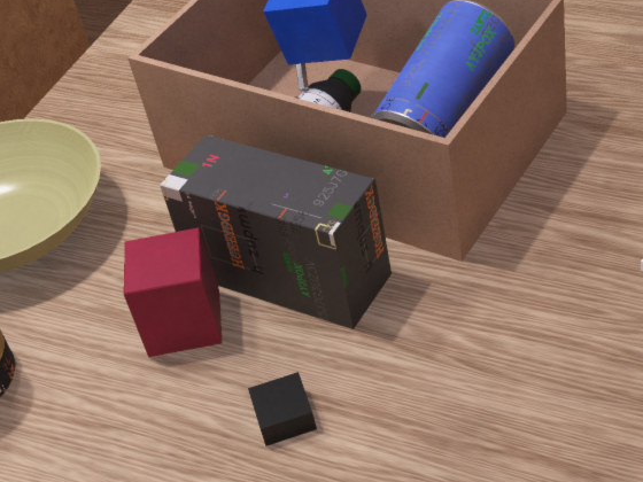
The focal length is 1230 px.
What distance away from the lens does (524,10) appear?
39.84 inches

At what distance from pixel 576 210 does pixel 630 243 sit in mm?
57

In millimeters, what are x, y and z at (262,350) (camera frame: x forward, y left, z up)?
(927, 44, -82)

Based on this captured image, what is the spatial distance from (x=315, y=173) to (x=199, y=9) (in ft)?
0.809

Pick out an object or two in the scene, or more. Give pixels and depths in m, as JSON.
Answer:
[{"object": "block", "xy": [316, 13], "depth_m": 1.002}, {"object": "box", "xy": [283, 227], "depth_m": 0.883}, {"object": "can", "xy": [448, 69], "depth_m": 0.927}]

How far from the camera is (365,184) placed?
89.0 cm

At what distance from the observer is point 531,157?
40.38 inches

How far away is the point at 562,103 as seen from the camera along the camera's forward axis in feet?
3.456

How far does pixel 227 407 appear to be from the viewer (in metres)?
0.893

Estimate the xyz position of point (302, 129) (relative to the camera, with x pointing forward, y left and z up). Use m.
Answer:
(0.957, 0.015, 0.087)

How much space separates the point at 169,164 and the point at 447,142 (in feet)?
1.022

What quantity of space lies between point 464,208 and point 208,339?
0.218 m

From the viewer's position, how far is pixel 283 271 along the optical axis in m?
0.921

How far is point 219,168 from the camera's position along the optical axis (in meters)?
0.929

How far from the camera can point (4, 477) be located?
0.881m
